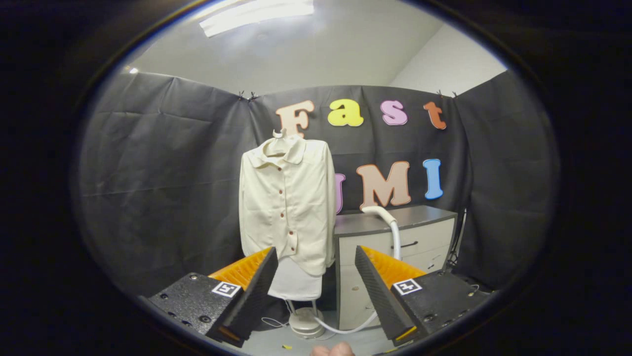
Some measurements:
Prompt: Compute the depth of the white cloth at 295,284 in camera coordinates. [metres] Tell me briefly.
Response: Around 0.524 meters.

Prompt: As seen in the photo, which lies farther from the camera: point 351,142 or point 228,254? Tell me briefly.
Response: Farther: point 351,142

Prompt: Which is the closer of the two, the cream button-up shirt at 287,207 or point 219,160? Tell me briefly.
Response: It's the cream button-up shirt at 287,207.

Prompt: Camera distance of point 270,195 (metres)? Tell me briefly.
Response: I'd estimate 0.622 meters.

Prompt: Guess how far point 281,136 is from the lens. [metres] Tell me briefly.
Response: 0.665 meters from the camera.

Prompt: Report the depth value at point 313,234. [metres] Tell me briefly.
Response: Maybe 0.572 meters.

